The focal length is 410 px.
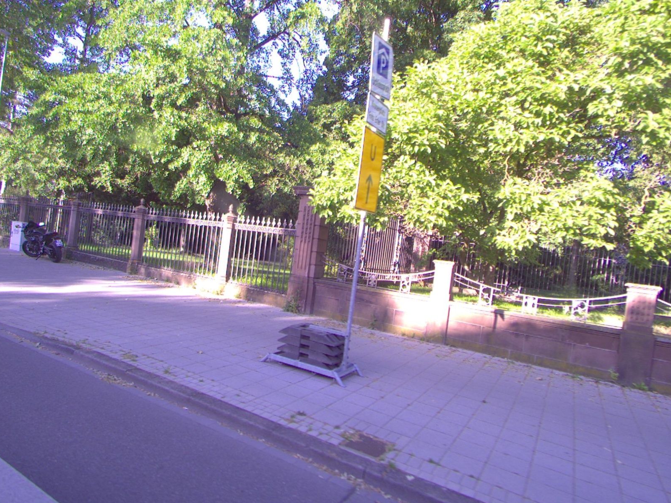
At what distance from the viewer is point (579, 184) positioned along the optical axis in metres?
6.53

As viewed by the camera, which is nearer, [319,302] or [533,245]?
[533,245]

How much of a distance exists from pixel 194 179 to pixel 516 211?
7.62m

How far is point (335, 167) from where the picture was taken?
8.53m

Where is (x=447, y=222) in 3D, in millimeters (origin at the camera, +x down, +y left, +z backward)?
(-452, -1856, -6932)

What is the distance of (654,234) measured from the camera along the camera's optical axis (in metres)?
8.16

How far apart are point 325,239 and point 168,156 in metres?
5.31

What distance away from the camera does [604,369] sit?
641 cm

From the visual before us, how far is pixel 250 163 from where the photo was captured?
37.3 ft

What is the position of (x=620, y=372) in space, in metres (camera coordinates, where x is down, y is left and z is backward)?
(1.76, -4.28, -6.27)

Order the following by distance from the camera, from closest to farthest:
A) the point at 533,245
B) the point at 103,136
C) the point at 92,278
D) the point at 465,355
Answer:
the point at 533,245
the point at 465,355
the point at 92,278
the point at 103,136

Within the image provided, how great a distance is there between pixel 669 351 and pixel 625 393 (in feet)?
3.13

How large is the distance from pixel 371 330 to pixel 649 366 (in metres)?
4.41

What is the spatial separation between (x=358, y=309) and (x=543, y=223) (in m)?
3.76

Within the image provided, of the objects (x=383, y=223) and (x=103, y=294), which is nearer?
(x=383, y=223)

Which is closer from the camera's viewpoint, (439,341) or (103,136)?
(439,341)

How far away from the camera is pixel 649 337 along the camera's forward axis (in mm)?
6155

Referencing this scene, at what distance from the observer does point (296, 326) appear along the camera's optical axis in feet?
25.3

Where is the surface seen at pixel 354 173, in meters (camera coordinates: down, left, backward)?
(-1.21, -0.30, -6.72)

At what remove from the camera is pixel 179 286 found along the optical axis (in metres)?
11.2

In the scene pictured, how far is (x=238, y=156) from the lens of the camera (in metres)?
11.2

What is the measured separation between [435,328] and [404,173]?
2.79 meters

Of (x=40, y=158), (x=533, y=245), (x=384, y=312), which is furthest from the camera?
(x=40, y=158)
